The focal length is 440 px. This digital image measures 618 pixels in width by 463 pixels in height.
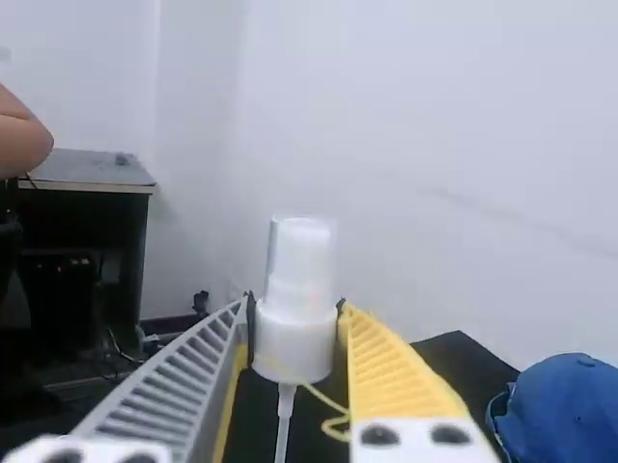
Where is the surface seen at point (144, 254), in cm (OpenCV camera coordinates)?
(-58.9, 10.6, 168.3)

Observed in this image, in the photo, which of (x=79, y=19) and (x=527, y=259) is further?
(x=79, y=19)

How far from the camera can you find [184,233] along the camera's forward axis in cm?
169.2

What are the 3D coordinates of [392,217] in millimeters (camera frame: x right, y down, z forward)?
(194, -18, 904)

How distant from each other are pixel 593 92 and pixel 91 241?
159.2 centimetres

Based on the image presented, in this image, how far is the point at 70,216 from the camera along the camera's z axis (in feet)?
5.24

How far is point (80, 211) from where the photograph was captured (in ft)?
5.25

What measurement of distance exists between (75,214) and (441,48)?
1.36m

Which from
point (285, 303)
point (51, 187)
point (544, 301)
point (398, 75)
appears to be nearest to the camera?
point (285, 303)

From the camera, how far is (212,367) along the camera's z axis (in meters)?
0.10

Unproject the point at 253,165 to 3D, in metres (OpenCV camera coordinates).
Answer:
(-0.145, -0.198, 1.419)

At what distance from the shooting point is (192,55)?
5.049 feet

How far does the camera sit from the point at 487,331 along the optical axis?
725 mm

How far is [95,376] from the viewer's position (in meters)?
1.53

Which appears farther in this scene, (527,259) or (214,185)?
(214,185)

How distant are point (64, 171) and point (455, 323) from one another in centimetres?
138.1

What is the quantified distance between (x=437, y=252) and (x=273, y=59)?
2.606ft

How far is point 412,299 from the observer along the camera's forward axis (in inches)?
33.93

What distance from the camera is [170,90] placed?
1570 mm

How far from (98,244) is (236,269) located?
1.779ft

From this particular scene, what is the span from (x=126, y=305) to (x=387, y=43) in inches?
55.32

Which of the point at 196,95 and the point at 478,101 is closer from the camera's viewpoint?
the point at 478,101

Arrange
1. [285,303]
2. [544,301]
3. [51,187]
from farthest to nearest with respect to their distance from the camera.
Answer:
[51,187], [544,301], [285,303]
